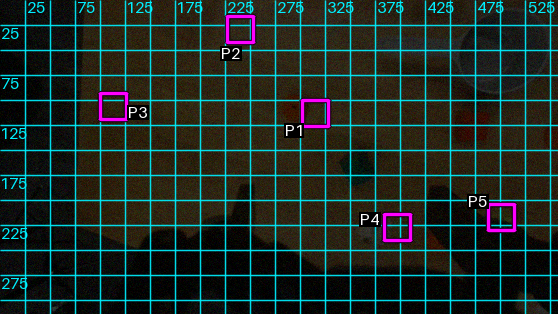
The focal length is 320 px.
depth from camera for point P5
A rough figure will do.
41 cm
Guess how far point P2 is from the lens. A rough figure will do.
46 cm
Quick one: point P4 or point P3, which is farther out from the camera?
point P3
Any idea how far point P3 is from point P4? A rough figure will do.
49 cm
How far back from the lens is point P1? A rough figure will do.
46 cm
